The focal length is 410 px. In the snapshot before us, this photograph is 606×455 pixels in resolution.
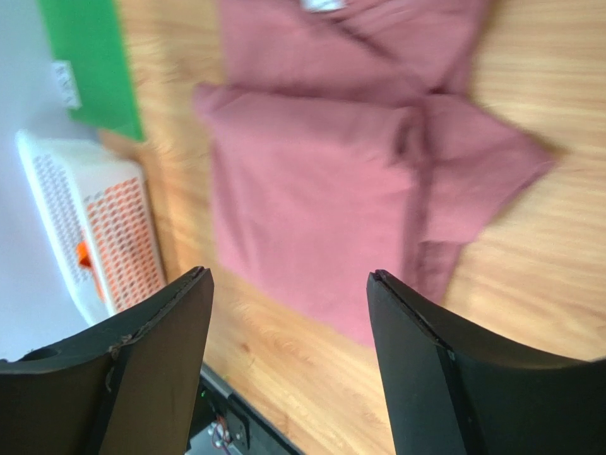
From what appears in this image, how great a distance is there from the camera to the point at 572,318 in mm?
236

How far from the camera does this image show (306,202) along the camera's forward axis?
313mm

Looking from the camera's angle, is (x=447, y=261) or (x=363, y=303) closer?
(x=447, y=261)

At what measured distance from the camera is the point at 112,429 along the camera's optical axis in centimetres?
6.8

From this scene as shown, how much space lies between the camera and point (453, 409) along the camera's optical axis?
0.229 ft

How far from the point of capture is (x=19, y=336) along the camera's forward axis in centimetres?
73.5

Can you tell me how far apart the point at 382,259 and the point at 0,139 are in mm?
651

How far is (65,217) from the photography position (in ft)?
2.291

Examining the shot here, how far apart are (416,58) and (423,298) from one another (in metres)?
0.180

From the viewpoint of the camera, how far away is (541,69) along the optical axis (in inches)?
8.03

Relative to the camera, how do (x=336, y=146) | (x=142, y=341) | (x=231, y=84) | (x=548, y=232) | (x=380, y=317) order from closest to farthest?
(x=142, y=341), (x=380, y=317), (x=548, y=232), (x=336, y=146), (x=231, y=84)

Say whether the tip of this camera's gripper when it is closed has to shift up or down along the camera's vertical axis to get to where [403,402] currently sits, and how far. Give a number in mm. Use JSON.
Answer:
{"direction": "down", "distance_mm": 26}

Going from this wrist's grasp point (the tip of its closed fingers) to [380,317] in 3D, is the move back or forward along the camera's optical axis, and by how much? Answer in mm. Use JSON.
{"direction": "back", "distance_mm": 25}

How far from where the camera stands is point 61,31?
59.7cm

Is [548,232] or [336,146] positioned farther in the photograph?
[336,146]

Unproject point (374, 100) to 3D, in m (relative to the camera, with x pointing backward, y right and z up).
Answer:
(-0.260, 0.045, 0.081)

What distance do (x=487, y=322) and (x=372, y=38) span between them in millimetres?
198

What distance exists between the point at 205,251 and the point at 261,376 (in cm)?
18.3

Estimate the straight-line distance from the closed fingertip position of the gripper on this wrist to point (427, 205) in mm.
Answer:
138

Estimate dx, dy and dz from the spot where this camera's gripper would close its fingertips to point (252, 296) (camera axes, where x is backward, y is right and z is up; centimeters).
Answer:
(-33.4, -5.4, -6.5)

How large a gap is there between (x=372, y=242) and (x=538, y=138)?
11.8cm

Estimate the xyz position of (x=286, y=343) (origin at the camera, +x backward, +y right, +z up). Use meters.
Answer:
(-0.468, -0.020, -0.133)

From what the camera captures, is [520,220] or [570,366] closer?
[570,366]

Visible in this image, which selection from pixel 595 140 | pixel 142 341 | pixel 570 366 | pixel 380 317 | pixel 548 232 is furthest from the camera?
pixel 548 232

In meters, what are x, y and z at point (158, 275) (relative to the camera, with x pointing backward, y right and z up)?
(-0.631, -0.228, -0.075)

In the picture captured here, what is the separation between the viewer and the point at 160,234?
61.2cm

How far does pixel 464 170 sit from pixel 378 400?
249 mm
